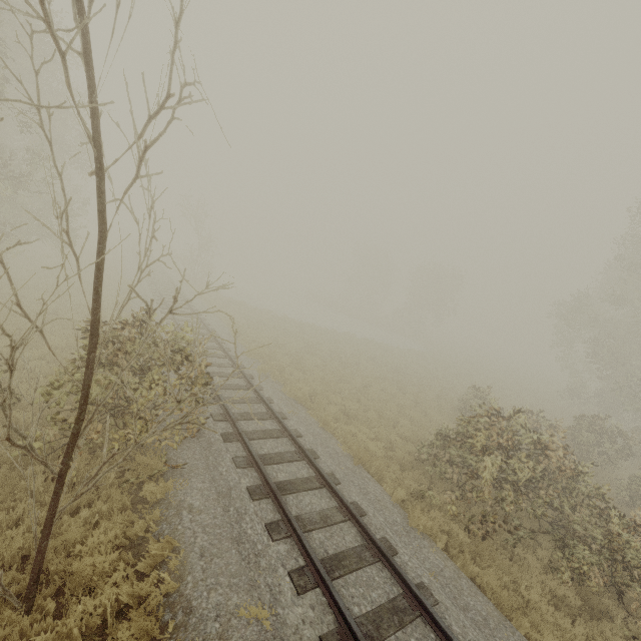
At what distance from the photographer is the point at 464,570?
24.3 ft

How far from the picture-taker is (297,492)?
24.8 ft

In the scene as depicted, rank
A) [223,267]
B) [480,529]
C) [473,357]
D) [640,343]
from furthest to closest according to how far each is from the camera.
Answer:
1. [223,267]
2. [473,357]
3. [640,343]
4. [480,529]

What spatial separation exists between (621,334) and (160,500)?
29724mm

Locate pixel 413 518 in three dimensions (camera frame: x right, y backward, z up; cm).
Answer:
(230, -795, -490)

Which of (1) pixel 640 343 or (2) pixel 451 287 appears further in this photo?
(2) pixel 451 287

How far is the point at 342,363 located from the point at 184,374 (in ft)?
45.2

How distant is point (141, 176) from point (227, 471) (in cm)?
654

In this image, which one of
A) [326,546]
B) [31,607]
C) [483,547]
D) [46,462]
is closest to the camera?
[46,462]

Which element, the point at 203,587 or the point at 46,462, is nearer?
the point at 46,462

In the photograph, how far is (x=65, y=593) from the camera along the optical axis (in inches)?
193

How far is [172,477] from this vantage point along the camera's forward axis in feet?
23.2

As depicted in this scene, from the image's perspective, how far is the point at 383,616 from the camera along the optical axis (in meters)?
5.31

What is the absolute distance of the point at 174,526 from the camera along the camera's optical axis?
6.03 metres

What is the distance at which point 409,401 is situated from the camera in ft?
55.6

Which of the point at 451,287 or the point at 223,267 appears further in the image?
the point at 223,267

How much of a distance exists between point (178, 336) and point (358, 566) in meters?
6.10

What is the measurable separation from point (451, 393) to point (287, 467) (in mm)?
17102

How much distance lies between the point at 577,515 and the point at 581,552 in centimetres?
113
